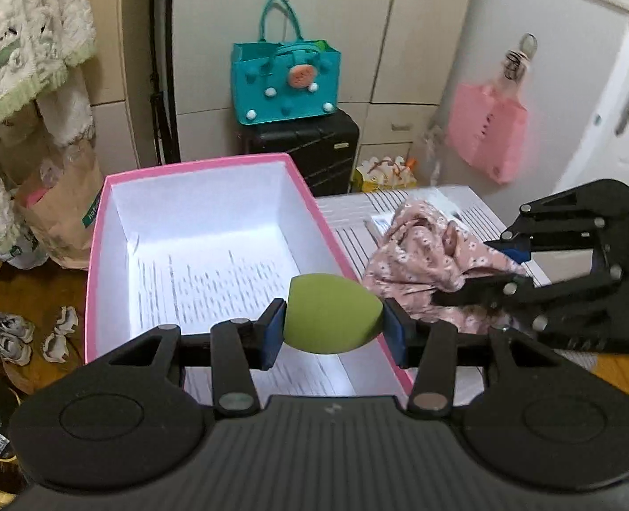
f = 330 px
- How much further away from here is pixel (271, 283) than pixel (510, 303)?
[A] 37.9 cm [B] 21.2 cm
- B
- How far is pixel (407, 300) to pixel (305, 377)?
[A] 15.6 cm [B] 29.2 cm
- A
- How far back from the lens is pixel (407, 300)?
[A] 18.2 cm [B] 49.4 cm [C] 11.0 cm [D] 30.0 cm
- A
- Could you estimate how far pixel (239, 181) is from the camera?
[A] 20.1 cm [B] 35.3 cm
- B
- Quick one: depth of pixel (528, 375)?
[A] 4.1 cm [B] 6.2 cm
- B
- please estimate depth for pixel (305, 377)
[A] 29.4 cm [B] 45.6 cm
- A
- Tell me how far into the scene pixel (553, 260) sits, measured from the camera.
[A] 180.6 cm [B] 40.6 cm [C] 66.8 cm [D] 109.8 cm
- D
